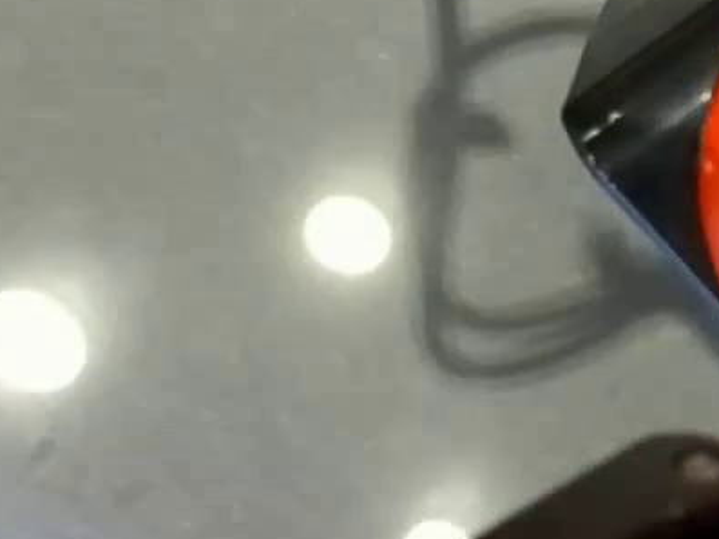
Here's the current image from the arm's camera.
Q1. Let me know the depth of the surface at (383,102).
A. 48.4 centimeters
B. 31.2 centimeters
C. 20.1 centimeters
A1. B

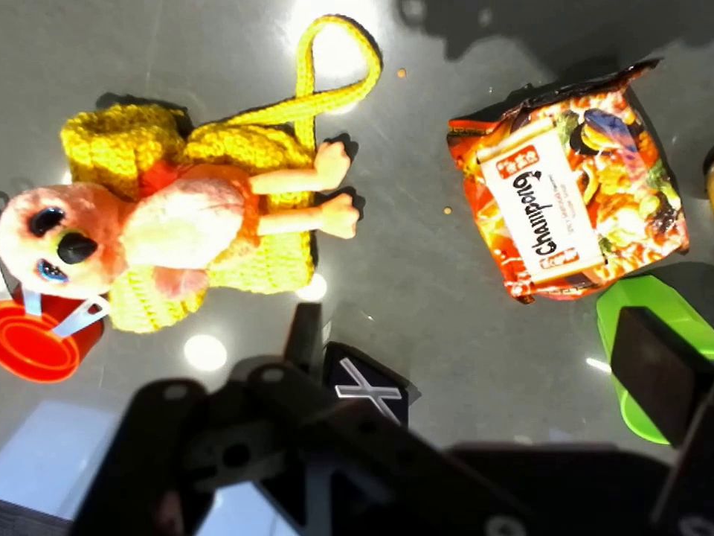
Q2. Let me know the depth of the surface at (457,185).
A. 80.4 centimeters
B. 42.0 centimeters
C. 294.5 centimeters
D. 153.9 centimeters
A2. B

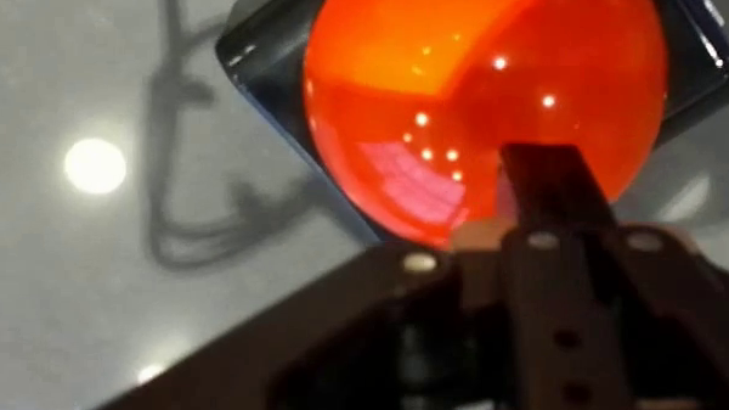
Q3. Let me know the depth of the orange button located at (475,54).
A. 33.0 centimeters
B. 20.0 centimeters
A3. B

